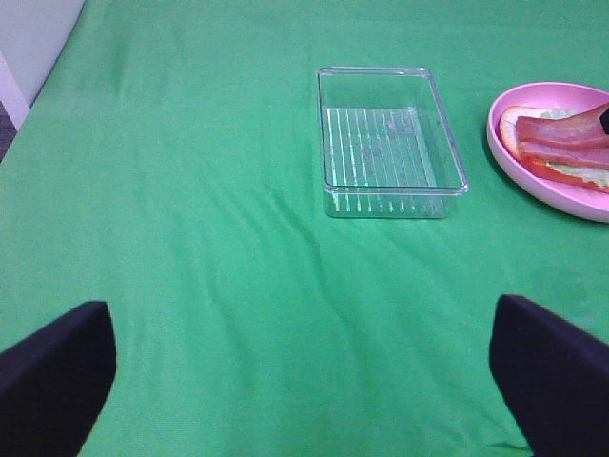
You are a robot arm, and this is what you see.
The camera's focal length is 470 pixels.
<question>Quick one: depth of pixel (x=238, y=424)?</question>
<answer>Approximately 34.1 cm.</answer>
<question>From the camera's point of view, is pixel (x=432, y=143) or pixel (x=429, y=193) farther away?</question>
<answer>Pixel (x=432, y=143).</answer>
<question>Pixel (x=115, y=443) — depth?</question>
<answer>Approximately 33.0 cm.</answer>
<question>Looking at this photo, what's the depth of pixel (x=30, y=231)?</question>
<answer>Approximately 43.9 cm.</answer>
